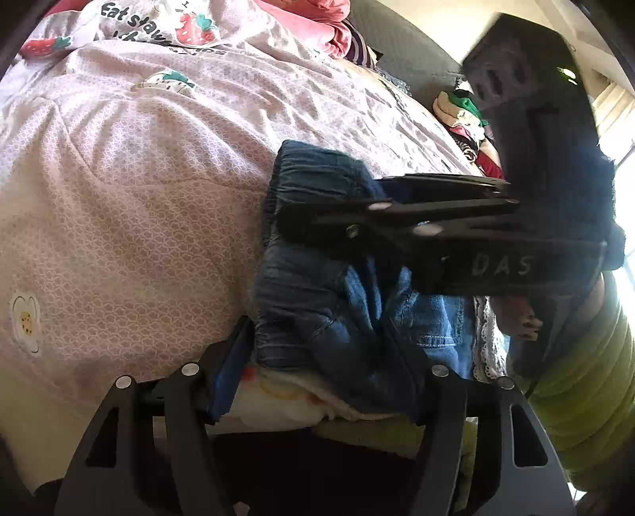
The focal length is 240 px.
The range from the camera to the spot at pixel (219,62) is 199 mm.
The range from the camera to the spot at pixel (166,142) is 110 mm.
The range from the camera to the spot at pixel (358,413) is 108 mm.
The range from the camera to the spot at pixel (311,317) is 92 mm.
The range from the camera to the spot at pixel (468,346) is 166 mm.
